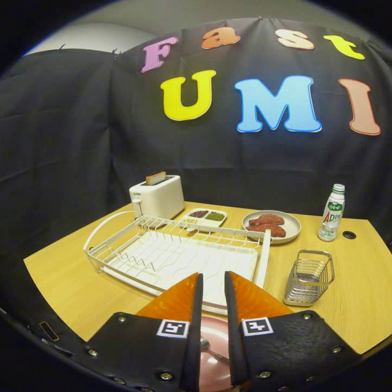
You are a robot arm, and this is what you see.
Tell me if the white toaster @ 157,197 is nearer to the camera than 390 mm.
No
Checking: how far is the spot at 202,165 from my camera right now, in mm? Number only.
805
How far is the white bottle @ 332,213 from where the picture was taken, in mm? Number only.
400
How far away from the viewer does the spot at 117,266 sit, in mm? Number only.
402
